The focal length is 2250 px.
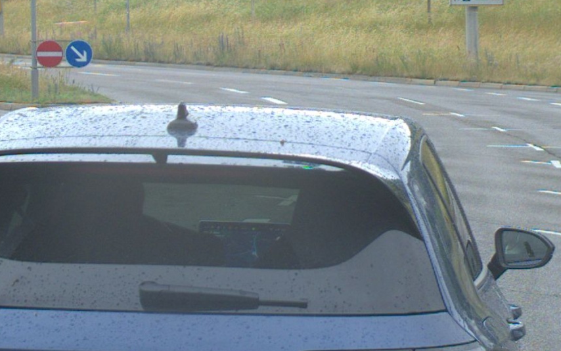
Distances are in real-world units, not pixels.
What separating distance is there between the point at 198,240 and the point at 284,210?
0.22 metres

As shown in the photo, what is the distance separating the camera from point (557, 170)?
29719 millimetres

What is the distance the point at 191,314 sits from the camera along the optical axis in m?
4.83

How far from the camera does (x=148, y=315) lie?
499 centimetres

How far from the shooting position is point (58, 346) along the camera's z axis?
4.86m

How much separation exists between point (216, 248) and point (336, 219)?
294mm

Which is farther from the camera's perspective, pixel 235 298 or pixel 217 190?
pixel 217 190

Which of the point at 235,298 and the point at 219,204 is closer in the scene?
the point at 235,298

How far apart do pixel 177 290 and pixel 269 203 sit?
12.5 inches

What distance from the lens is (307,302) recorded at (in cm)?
495

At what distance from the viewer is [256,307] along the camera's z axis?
4803 millimetres

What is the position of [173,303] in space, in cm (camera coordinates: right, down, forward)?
(-23, 27, 489)

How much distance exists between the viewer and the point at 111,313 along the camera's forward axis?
4.92 metres

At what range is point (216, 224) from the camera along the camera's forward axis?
509 centimetres

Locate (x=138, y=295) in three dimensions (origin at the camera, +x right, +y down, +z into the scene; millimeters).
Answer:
(-311, 260, 4926)

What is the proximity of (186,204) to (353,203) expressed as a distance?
1.24 feet

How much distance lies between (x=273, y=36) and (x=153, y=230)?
7430 centimetres

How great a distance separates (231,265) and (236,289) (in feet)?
0.79

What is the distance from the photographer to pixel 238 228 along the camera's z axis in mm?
5006

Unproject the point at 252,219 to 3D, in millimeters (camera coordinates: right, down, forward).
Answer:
(-64, 99, 5112)
